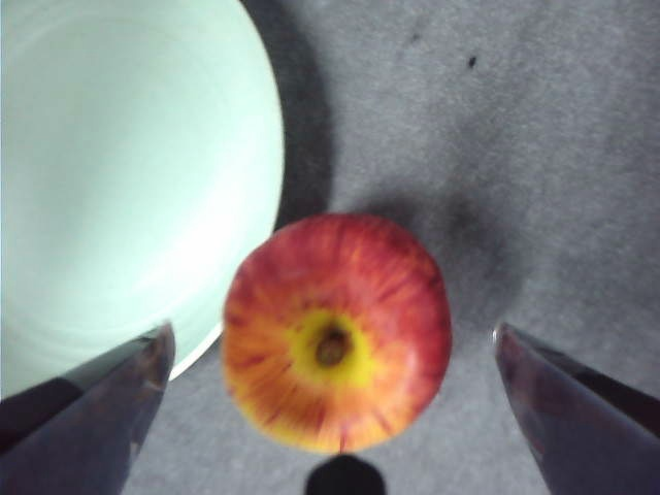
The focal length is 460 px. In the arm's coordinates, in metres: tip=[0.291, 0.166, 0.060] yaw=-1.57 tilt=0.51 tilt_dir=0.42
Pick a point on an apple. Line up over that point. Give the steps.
Apple: at (337, 332)
Spot straight below the gripper: (337, 335)
Gap right in the image ~ 0.002 m
Gap up in the image ~ 0.002 m
Image right, in the arm's axes = (cos(yaw), sin(yaw)) = (cos(-1.57), sin(-1.57)) = (0.001, -1.000)
Image up, in the arm's axes = (-sin(yaw), cos(yaw)) = (1.000, 0.001)
Move = gap right * image right + gap up * image up = 0.002 * (0.001, -1.000) + 0.002 * (1.000, 0.001) = (0.002, -0.002) m
Target = tip + move = (0.291, 0.166) + (0.002, -0.002) = (0.293, 0.164) m
Length of the move = sqrt(0.002**2 + (-0.002)**2) = 0.003 m
Lined up before the move (within 0.02 m)? 0.003 < 0.02, so yes
